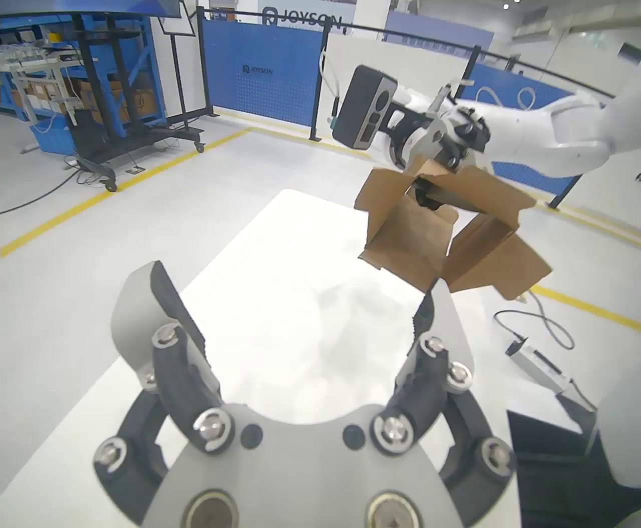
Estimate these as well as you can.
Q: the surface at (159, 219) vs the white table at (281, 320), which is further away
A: The surface at (159, 219) lies farther out.
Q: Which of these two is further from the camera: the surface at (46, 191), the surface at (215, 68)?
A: The surface at (215, 68), by depth.
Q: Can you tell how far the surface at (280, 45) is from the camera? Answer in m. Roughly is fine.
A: That's 2.5 m.
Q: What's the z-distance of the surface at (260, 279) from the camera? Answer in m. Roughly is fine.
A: The surface at (260, 279) sits about 0.5 m away.
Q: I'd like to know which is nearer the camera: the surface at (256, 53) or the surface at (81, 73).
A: Should be the surface at (81, 73).
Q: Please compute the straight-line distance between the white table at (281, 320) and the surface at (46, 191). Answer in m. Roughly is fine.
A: About 2.3 m.
